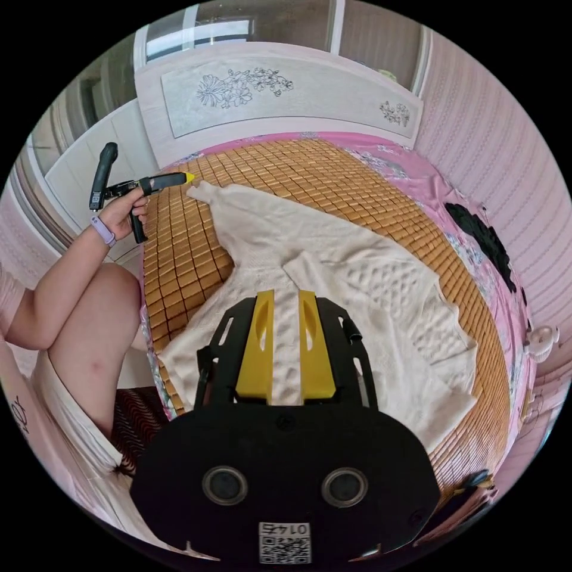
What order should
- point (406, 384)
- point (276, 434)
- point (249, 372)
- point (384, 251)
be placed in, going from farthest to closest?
point (384, 251), point (406, 384), point (249, 372), point (276, 434)

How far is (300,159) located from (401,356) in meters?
0.742

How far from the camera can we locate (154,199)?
436 millimetres

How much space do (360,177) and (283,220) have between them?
0.449 meters

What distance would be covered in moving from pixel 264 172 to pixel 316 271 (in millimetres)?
436

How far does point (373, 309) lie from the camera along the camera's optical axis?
0.303 metres

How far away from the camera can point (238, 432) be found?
4.0 cm

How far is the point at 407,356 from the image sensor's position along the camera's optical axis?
271mm

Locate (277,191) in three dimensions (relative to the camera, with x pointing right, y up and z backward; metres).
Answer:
(-0.026, 0.296, -0.453)

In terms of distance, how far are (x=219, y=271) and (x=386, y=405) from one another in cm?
41.3

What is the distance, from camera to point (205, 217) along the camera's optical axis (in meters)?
0.390

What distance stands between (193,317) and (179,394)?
13.8 cm

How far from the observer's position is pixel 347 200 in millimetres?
460

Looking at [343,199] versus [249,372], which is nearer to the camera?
[249,372]

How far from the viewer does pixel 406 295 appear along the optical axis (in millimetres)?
322

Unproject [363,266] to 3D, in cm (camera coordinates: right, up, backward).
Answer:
(16.6, 5.1, -33.6)

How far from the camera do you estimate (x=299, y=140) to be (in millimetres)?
672

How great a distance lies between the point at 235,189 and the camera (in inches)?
17.16

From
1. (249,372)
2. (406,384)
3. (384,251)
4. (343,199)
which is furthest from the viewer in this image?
(343,199)

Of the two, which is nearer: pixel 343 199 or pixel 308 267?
pixel 308 267

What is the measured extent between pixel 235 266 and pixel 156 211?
0.377m

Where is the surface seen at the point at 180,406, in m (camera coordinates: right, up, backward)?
(-0.183, -0.199, -0.215)

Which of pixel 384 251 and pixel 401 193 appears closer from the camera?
pixel 384 251
